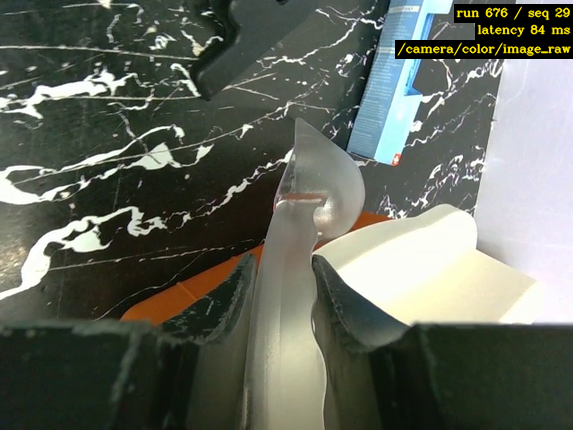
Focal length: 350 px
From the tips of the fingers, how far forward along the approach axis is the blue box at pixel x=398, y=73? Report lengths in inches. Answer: 7.1 in.
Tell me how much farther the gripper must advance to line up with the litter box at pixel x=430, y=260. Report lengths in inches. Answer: Roughly 1.6 in ahead of the tips.
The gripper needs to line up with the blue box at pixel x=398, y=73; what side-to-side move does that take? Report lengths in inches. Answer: My estimate is 3.4 in to the right.
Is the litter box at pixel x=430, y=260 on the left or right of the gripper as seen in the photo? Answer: Right, no doubt.
